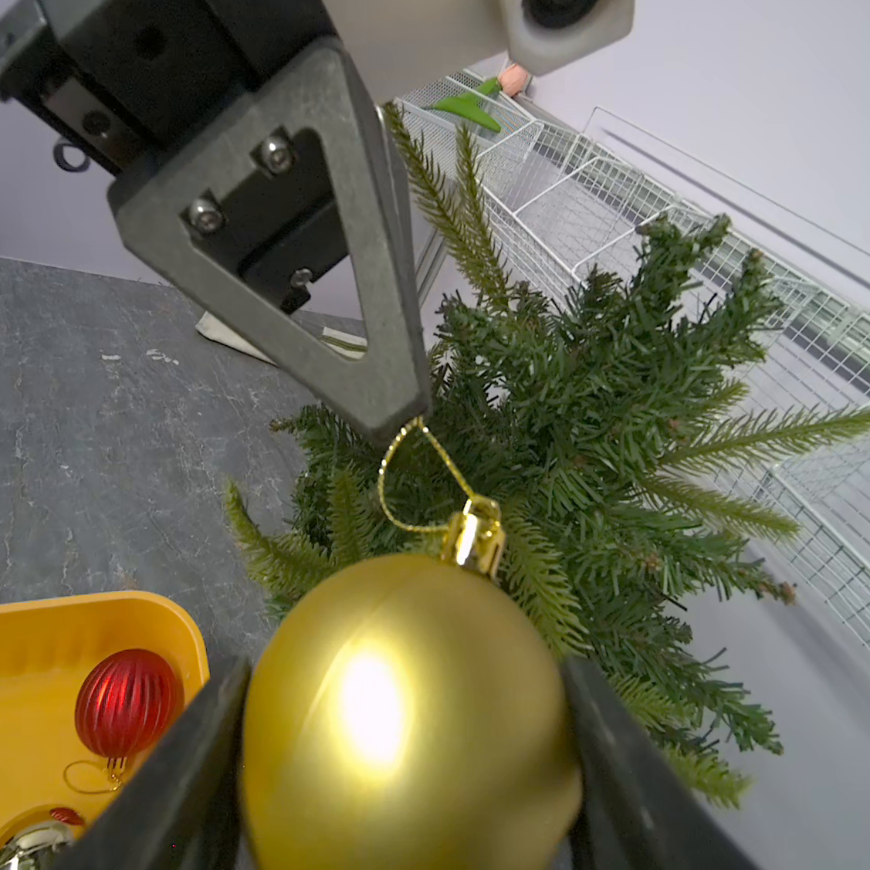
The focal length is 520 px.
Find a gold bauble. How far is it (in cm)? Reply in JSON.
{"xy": [410, 752], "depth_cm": 6.5}
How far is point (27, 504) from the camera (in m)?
0.43
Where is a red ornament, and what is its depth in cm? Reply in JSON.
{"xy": [126, 697], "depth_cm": 31.6}
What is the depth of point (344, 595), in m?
0.08
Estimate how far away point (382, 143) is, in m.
0.11
